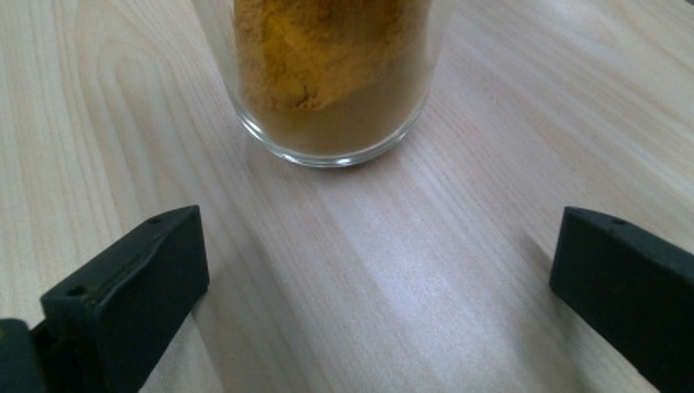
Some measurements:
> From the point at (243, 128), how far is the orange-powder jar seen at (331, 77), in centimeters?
6.4 cm
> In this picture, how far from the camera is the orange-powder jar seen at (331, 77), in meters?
0.097 m
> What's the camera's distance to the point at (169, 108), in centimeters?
15.2 cm
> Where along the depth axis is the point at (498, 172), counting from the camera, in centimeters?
14.1 cm
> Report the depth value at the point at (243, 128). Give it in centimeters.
14.9 cm
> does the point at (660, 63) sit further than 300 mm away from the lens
No
